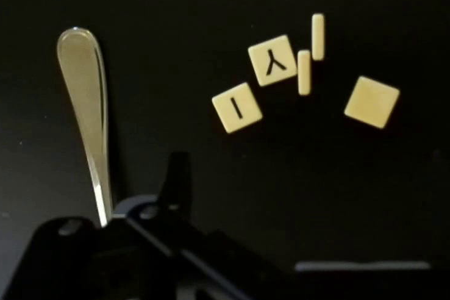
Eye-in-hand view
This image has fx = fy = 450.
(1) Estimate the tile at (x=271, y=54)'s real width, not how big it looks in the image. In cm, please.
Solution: 1.9
